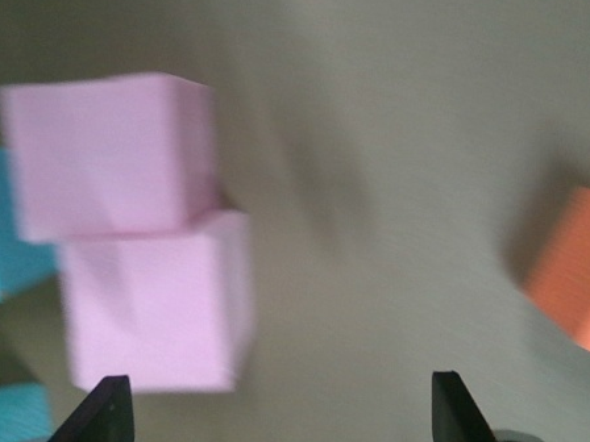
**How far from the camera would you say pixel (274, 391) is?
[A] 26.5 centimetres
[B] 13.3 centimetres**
[A]

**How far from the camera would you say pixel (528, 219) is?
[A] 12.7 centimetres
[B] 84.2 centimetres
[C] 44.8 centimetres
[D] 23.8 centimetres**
[D]

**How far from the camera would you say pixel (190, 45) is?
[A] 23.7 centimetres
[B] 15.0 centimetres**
[A]

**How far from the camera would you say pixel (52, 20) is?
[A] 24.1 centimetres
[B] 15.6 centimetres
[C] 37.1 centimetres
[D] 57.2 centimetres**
[A]

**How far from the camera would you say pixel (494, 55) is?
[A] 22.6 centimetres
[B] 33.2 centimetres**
[A]

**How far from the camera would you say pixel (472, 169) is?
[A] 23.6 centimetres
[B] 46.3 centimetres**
[A]

